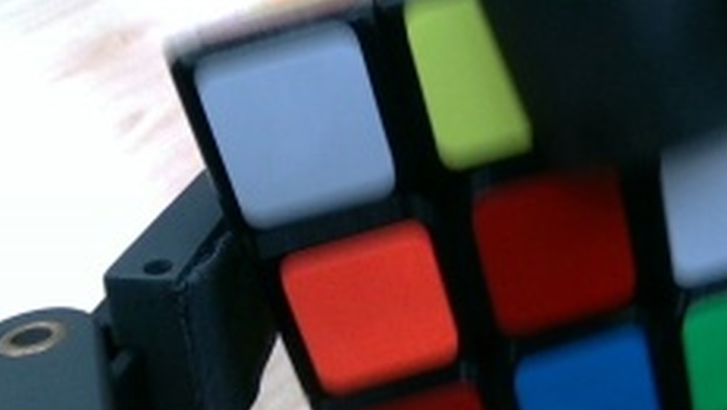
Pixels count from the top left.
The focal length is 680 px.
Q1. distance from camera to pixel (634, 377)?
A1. ~69 mm

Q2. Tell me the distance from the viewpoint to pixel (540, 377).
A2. ~77 mm

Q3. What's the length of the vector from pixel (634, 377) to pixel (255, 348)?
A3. ~46 mm

